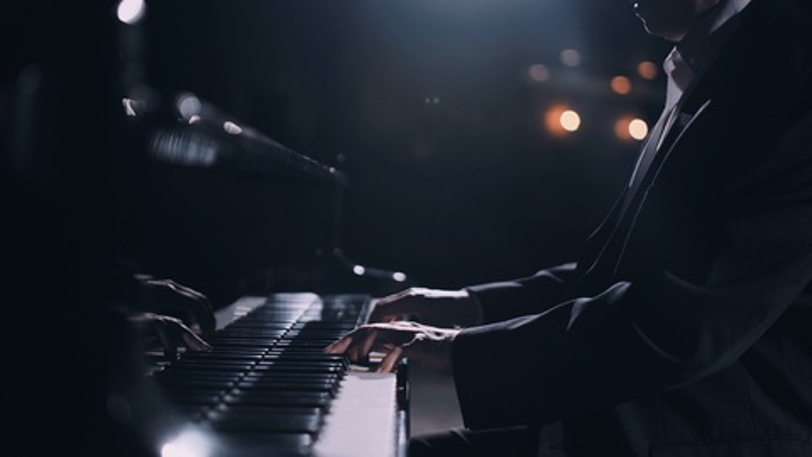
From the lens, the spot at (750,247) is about 1096 millimeters away.
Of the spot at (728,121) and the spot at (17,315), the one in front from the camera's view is the spot at (17,315).
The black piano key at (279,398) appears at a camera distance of 1018 millimeters.
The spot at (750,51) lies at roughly 1172 millimeters from the camera.
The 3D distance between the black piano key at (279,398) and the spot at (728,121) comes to 502 millimeters.
